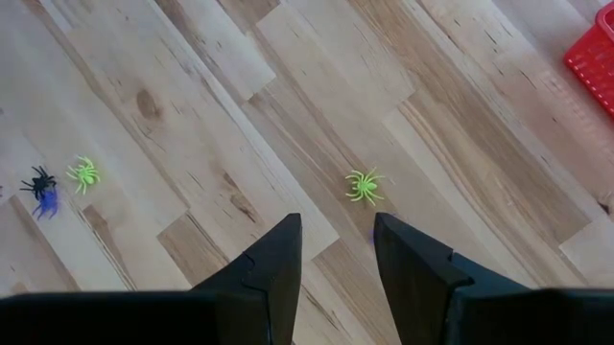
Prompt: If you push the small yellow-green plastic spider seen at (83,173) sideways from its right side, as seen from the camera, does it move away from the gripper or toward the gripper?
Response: away from the gripper

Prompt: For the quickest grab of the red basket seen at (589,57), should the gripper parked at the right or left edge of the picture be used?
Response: right

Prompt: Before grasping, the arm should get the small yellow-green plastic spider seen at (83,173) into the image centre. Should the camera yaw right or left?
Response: left

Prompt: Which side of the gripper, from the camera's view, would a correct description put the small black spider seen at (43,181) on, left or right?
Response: left

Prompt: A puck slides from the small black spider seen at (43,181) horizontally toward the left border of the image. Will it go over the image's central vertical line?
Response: no

